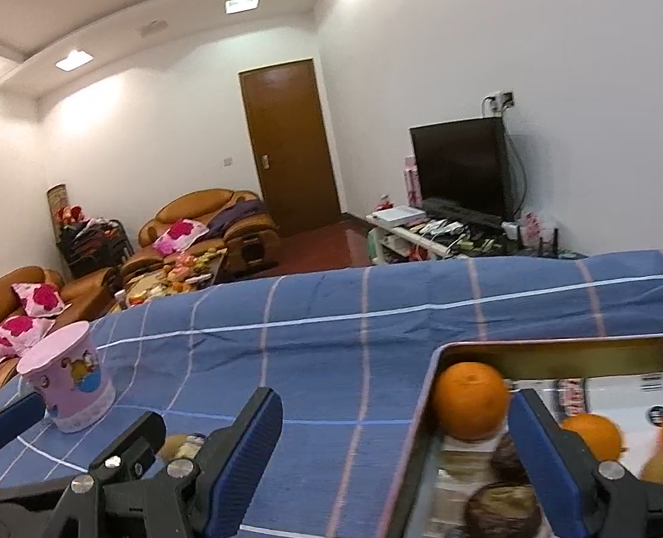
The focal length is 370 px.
Operator: Give a pixel on a television, and its distance along the optical axis in meters.
Robot: <459, 166>, 1.63m
Operator: Tell me the distance between the spot at <124, 94> and the spot at <571, 140>. Use meters.
Robot: 4.47m
Operator: Can the camera see the wooden door right now? (yes/no)
Robot: Yes
Operator: What is the depth value of the spot at <614, 291> in meters?
Robot: 0.22m
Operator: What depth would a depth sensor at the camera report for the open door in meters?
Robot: I can't answer that: there isn't an open door in the photo.
